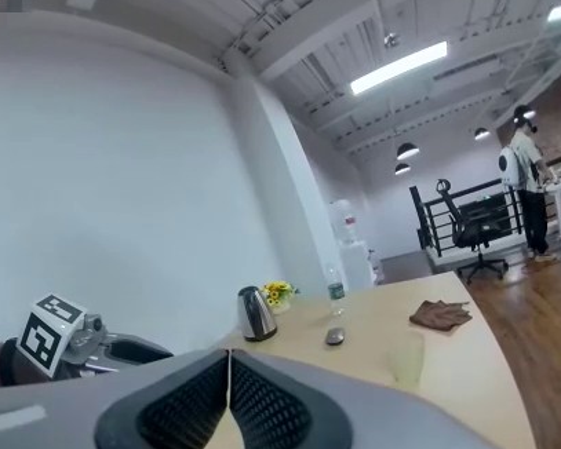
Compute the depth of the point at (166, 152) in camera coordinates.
Roughly 38.5 inches.
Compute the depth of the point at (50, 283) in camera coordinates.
Roughly 15.4 inches.
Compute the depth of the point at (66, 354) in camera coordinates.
Roughly 4.8 inches.
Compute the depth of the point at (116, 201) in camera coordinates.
Roughly 26.8 inches.
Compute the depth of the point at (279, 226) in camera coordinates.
Roughly 63.2 inches.
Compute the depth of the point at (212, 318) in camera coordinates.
Roughly 35.5 inches.
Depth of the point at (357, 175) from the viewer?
Roughly 247.0 inches.
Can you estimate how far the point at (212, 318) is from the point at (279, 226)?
Roughly 34.9 inches.
